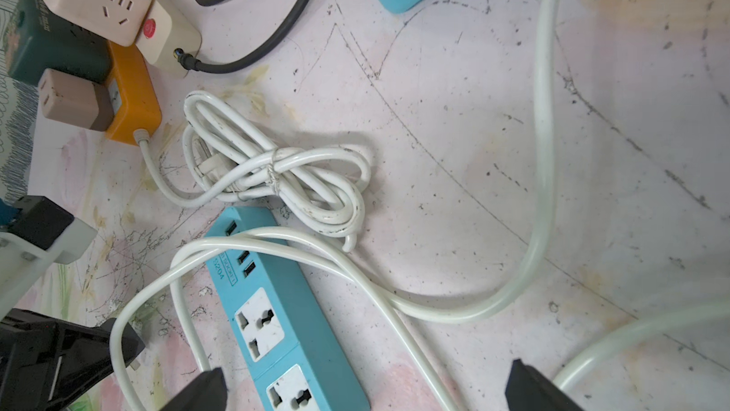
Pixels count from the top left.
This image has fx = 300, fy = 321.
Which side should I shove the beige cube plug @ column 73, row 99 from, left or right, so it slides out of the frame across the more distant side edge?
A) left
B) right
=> A
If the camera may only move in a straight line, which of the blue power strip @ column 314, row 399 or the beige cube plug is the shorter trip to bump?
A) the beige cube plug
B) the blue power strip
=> B
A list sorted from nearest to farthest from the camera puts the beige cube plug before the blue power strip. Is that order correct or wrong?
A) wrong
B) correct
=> A
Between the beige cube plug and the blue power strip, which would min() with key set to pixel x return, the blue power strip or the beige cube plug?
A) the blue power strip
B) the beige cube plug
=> B
